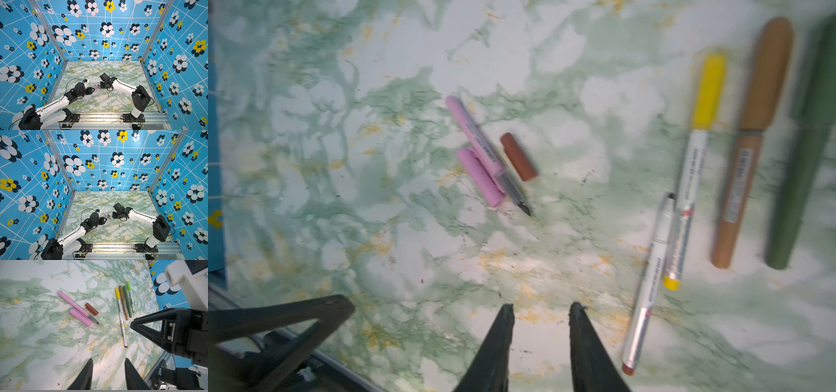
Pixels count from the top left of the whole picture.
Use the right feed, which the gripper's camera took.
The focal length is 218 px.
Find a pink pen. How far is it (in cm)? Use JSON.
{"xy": [477, 142], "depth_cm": 18.7}
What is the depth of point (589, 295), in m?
0.178
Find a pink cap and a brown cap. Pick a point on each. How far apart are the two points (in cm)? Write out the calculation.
Pink cap: at (480, 176), depth ≈ 18.7 cm
Brown cap: at (518, 157), depth ≈ 17.6 cm
Difference in the image plane ≈ 3.7 cm
Depth difference = 18.7 - 17.6 = 1.1 cm
Straight-line distance = √(difference in the image plane² + depth difference²) = √(3.7² + 1.1²) = 3.9 cm
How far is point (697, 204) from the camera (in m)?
0.151
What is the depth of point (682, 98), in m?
0.147
